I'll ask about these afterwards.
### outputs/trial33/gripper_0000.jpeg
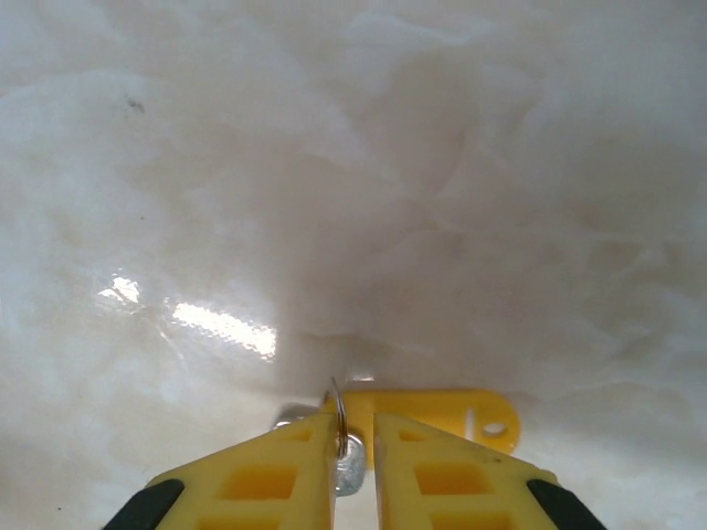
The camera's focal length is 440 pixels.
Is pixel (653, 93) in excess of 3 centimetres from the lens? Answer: Yep
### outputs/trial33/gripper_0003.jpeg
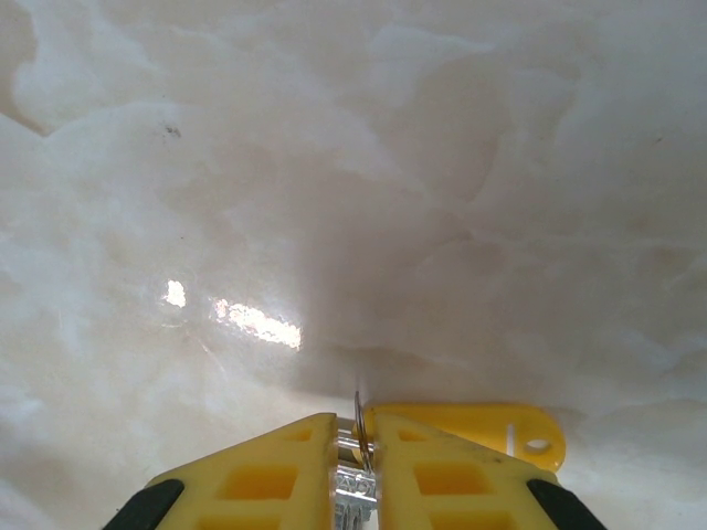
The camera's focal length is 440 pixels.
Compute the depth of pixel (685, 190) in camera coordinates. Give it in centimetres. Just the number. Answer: 8
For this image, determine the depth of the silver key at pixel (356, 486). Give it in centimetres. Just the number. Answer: 11
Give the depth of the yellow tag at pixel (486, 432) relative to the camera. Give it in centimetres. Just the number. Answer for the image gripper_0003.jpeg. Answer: 10
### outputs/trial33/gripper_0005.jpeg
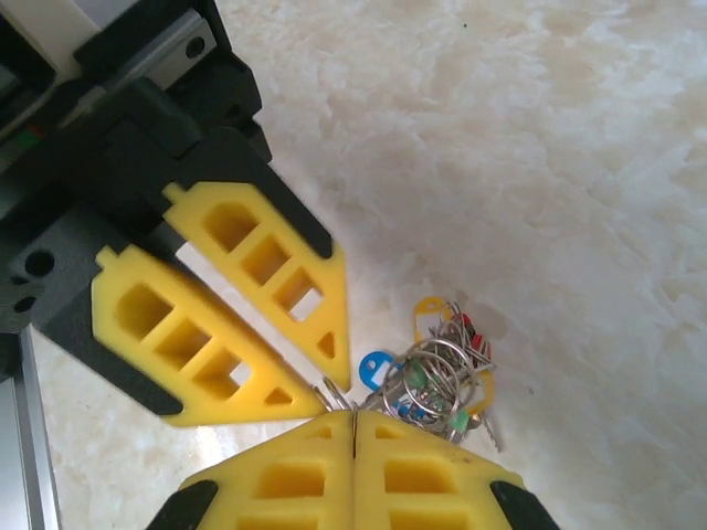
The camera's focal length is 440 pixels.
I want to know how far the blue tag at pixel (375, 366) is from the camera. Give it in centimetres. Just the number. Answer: 26
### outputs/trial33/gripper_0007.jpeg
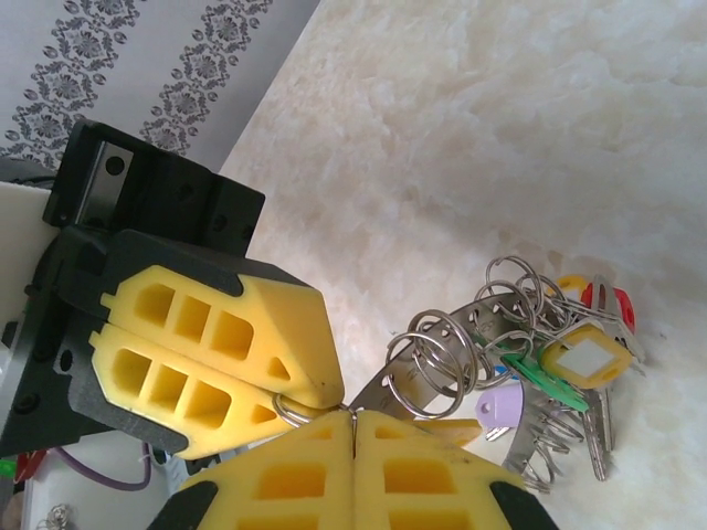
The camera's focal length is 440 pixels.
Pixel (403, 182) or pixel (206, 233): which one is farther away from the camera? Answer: pixel (403, 182)
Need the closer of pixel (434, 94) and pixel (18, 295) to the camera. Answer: pixel (18, 295)
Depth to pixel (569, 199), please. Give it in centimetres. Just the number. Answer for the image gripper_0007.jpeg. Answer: 25
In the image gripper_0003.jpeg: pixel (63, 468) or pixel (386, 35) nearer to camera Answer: pixel (386, 35)
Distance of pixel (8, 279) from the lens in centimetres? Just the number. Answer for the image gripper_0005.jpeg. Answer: 10
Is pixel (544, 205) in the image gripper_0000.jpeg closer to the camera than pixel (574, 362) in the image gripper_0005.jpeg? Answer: Yep
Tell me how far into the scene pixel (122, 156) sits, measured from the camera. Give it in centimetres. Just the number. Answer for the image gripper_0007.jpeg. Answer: 13
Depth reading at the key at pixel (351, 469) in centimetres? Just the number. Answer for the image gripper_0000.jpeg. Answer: 11
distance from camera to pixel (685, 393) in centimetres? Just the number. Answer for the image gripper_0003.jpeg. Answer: 9
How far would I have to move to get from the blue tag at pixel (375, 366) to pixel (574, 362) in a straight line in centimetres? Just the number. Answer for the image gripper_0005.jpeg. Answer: 11
